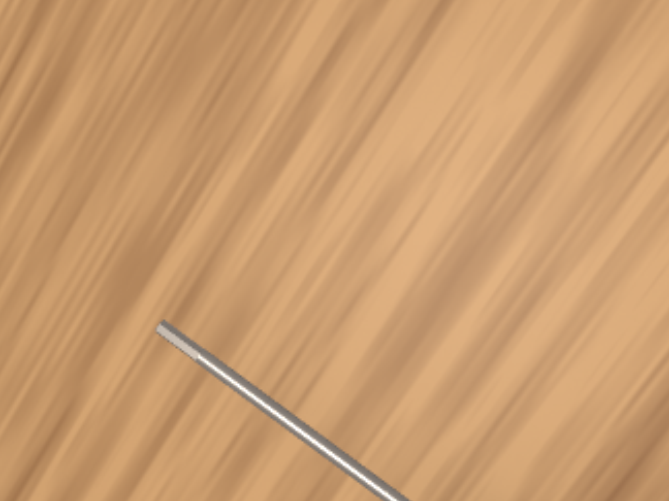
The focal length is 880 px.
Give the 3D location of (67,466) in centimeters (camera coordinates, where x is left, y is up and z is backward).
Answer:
(5.7, -4.6, -18.6)

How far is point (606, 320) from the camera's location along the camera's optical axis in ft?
0.536

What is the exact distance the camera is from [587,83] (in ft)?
0.529

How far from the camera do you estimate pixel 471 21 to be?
164 mm

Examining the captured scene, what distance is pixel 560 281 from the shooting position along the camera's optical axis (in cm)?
16.4

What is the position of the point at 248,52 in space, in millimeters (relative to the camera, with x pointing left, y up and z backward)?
(16, 38, -172)

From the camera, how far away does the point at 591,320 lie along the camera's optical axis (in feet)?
0.538

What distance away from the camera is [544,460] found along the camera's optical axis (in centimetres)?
16.7

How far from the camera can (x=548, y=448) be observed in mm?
167

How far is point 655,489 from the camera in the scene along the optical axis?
0.164 metres

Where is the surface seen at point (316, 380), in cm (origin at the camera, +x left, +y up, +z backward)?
(0.3, -2.6, -17.5)

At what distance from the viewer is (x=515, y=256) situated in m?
0.166
